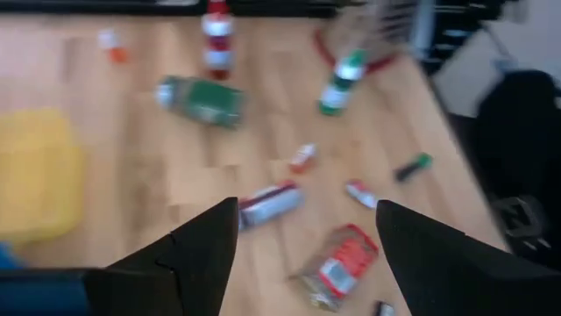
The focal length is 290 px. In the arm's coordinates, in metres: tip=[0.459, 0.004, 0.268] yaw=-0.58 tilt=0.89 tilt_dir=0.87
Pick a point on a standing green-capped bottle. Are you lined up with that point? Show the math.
Standing green-capped bottle: at (337, 83)
Where the gripper would land if lowered vertically: (261, 287)
Error right in the picture ≈ 0.087 m
Error up in the picture ≈ 0.245 m
Picture right, in the arm's axes = (cos(yaw), sin(yaw)) = (cos(-0.58), sin(-0.58)) = (0.836, -0.548)
Picture up, in the arm's axes = (-sin(yaw), cos(yaw)) = (0.548, 0.836)
Move = error right * picture right + error up * picture up = 0.087 * (0.836, -0.548) + 0.245 * (0.548, 0.836) = (0.207, 0.157) m
Target = tip + move = (0.459, 0.004) + (0.207, 0.157) = (0.666, 0.161) m
Length of the move = sqrt(0.207^2 + 0.157^2) = 0.260 m
Lined up (within 0.02 m)? 0.260 >= 0.02, so no
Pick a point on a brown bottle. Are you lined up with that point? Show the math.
Brown bottle: at (340, 267)
Where the gripper would land if lowered vertically: (261, 287)
Error right in the picture ≈ 0.073 m
Error up in the picture ≈ 0.013 m
Picture right, in the arm's axes = (cos(yaw), sin(yaw)) = (cos(-0.58), sin(-0.58)) = (0.836, -0.548)
Picture up, in the arm's axes = (-sin(yaw), cos(yaw)) = (0.548, 0.836)
Move = error right * picture right + error up * picture up = 0.073 * (0.836, -0.548) + 0.013 * (0.548, 0.836) = (0.068, -0.029) m
Target = tip + move = (0.459, 0.004) + (0.068, -0.029) = (0.527, -0.025) m
Length of the move = sqrt(0.068^2 + (-0.029)^2) = 0.074 m
Lined up (within 0.02 m)? 0.074 >= 0.02, so no
